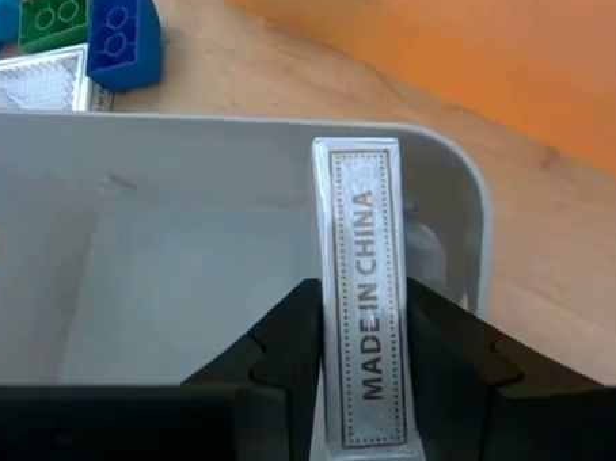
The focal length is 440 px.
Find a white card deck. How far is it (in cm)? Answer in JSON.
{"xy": [361, 266], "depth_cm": 9.0}
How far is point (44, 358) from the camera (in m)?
0.204
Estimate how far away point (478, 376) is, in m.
0.061
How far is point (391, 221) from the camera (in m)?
0.091
